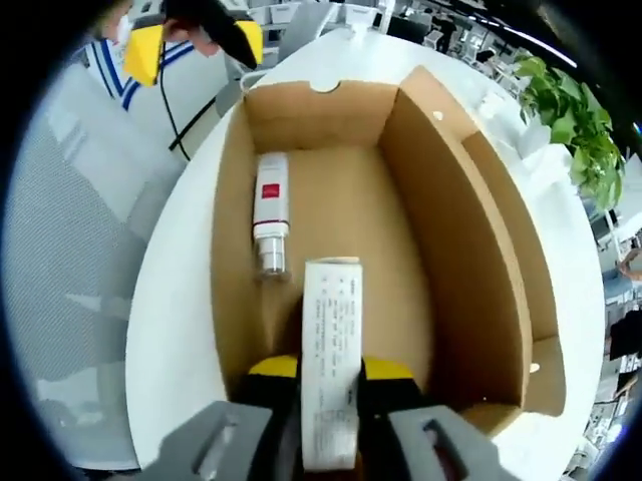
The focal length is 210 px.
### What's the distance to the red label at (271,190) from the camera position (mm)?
The depth is 162 mm.

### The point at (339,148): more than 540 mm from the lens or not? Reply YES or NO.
NO

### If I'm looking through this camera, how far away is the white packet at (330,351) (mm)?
I'd say 87 mm.

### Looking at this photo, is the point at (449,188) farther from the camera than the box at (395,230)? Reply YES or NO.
NO

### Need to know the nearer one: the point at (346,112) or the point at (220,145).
The point at (346,112) is the nearer one.

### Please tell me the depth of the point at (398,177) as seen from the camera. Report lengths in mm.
Close to 202 mm.

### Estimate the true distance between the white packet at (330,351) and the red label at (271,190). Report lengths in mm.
131 mm or so.

